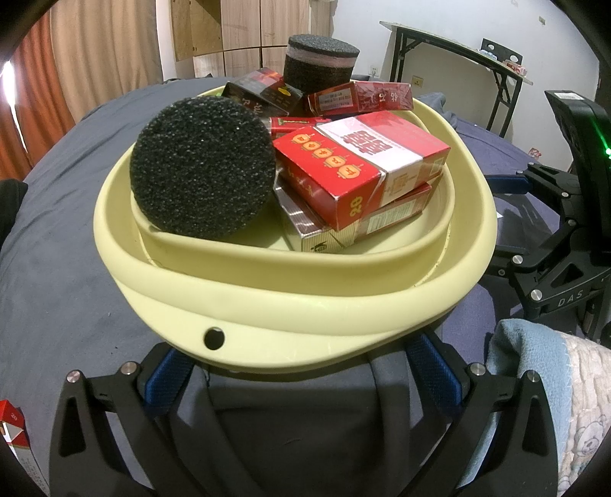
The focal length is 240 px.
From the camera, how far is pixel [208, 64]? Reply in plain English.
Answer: The range from the camera to pixel [208, 64] is 130.1 centimetres.
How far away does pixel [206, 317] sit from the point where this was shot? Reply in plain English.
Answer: From the lens, pixel [206, 317] is about 6.2 centimetres away.
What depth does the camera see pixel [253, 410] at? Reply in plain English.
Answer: The depth of pixel [253, 410] is 8.0 centimetres.
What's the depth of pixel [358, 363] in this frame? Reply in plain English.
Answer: Relative to the camera, pixel [358, 363] sits at a depth of 9.0 centimetres.
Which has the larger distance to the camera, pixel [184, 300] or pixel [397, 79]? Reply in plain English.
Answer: Of pixel [184, 300] and pixel [397, 79], the one sitting further away is pixel [397, 79].
